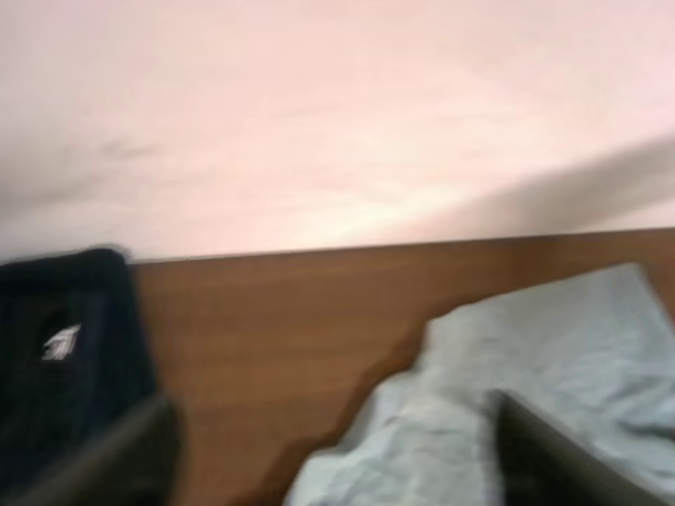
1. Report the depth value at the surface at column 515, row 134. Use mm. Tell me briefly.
Roughly 375 mm from the viewpoint.
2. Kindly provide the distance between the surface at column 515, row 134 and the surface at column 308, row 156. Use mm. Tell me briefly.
Roughly 171 mm in a straight line.
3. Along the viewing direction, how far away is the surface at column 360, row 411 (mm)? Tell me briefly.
It's about 428 mm away.
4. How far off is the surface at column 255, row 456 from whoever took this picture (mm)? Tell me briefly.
About 398 mm from the camera.
